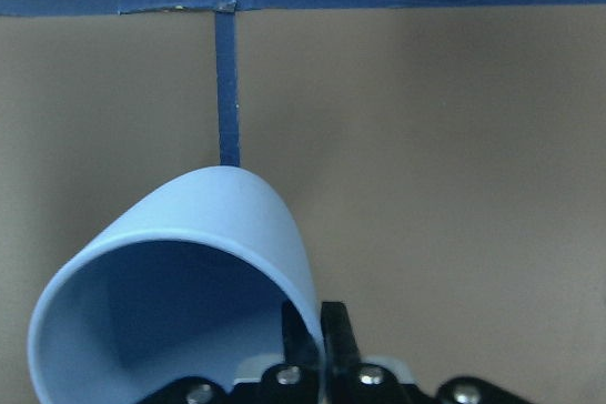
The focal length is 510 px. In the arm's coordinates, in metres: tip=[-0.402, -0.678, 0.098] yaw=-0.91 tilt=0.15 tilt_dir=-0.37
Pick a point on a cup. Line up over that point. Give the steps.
Cup: pixel (177, 292)
Going straight down, the gripper lands at: (271, 256)
Error right in the image ≈ -0.046 m
Error up in the image ≈ -0.006 m
Image right, in the arm's axes = (cos(yaw), sin(yaw)) = (cos(-0.91), sin(-0.91)) = (0.614, -0.790)
Image up, in the arm's axes = (-sin(yaw), cos(yaw)) = (0.790, 0.614)
Move = error right × image right + error up × image up = -0.046 × (0.614, -0.790) + (-0.006) × (0.790, 0.614) = (-0.033, 0.033) m
Goal = tip + move = (-0.402, -0.678) + (-0.033, 0.033) = (-0.435, -0.645) m
Length of the move = √((-0.033)² + 0.033²) = 0.047 m
Lined up before moving (within 0.02 m)? 0.047 ≥ 0.02, so no
